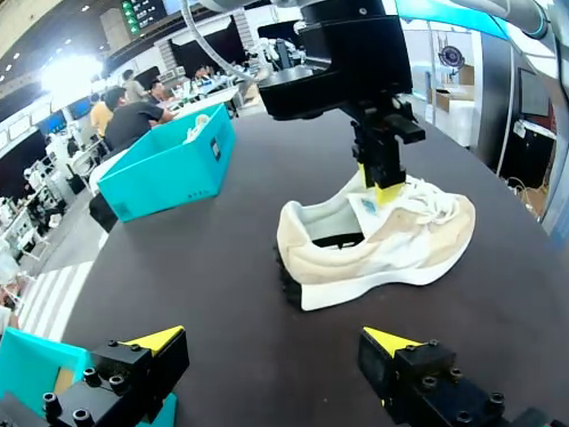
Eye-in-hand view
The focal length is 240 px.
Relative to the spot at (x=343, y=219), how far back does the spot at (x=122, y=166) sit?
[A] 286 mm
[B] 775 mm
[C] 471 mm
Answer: A
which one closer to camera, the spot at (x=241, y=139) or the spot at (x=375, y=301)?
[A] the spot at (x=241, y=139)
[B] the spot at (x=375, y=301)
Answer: B
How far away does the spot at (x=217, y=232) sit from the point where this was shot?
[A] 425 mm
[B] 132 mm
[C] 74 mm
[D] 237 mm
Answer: A
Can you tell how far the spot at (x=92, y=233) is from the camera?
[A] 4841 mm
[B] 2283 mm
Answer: B
